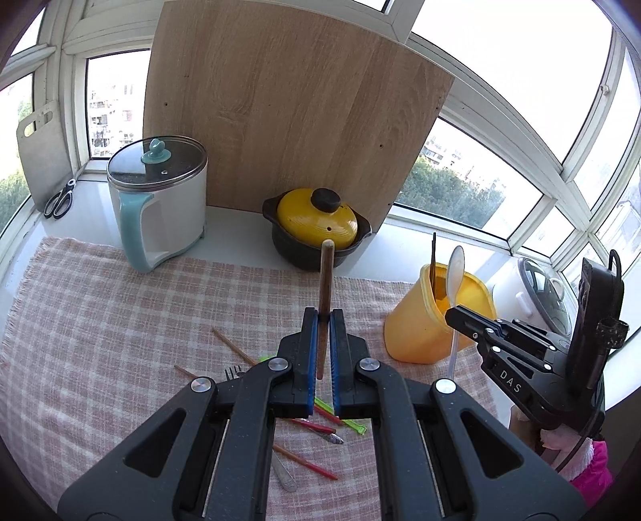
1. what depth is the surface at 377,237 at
It's 58.6 cm away.
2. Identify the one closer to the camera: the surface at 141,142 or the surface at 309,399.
The closer one is the surface at 309,399.
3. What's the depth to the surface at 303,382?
7.3 cm, roughly.
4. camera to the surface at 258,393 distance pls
6.4 cm.
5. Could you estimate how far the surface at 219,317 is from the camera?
I'd say 32.5 cm.
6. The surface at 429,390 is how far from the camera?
It's about 6.8 cm away.
